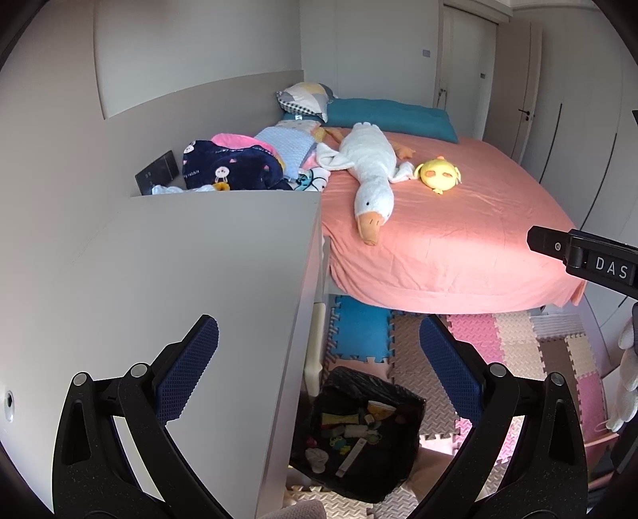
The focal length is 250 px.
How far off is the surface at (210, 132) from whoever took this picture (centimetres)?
81.1 cm
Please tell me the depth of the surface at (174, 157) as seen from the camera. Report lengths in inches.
24.4 in
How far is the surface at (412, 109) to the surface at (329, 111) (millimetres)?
691 mm
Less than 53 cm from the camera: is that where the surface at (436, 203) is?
No
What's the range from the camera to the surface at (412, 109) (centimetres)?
166.4 cm
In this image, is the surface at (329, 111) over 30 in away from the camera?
Yes
